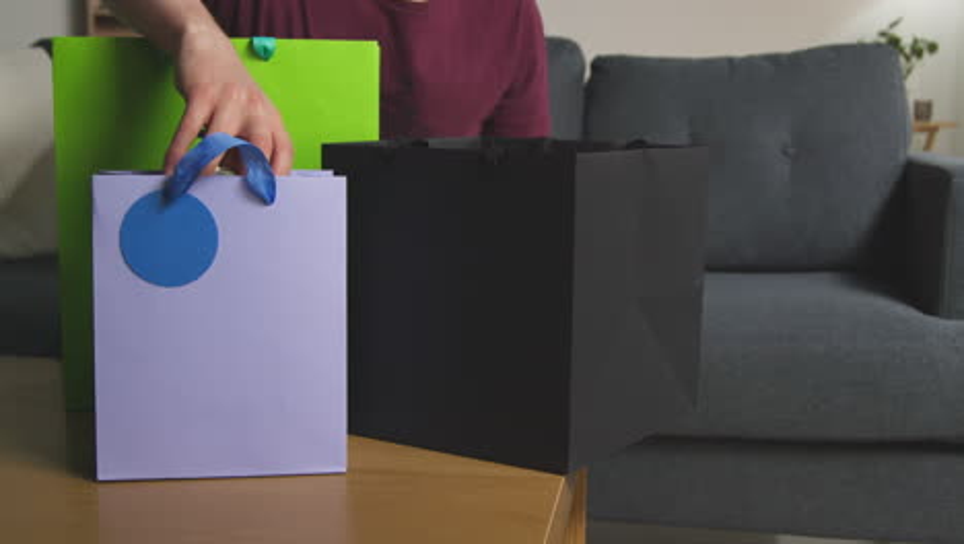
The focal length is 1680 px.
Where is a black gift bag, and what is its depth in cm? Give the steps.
Position in the image: (522, 293)
Endpoints: (349, 293), (699, 297)
Size in pixels = √((699 − 349)² + (297 − 293)²) = 350 px
Physical size ≈ 27.4 cm
Distance from the camera = focal length × physical size ÷ size in pixels = 1680 × 27.4 ÷ 350 = 131.5 cm
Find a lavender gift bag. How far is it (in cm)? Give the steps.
Position in the image: (221, 320)
Endpoints: (217, 477), (221, 134)
Size in pixels = √((221 − 217)² + (477 − 134)²) = 343 px
Physical size ≈ 25.7 cm
Distance from the camera = focal length × physical size ÷ size in pixels = 1680 × 25.7 ÷ 343 = 125.9 cm
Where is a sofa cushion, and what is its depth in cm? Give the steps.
Position in the image: (771, 145)
Endpoints: (590, 83), (894, 182)
Size in pixels = √((894 − 590)² + (182 − 83)²) = 320 px
Physical size ≈ 66.0 cm
Distance from the camera = focal length × physical size ÷ size in pixels = 1680 × 66.0 ÷ 320 = 346.5 cm
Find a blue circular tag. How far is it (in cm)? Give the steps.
Position in the image: (169, 240)
Endpoints: (120, 231), (217, 248)
Size in pixels = √((217 − 120)² + (248 − 231)²) = 98 px
Physical size ≈ 7.2 cm
Distance from the camera = focal length × physical size ÷ size in pixels = 1680 × 7.2 ÷ 98 = 123.4 cm
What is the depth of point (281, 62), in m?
1.483
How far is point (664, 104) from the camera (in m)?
3.530
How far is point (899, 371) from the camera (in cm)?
266.9
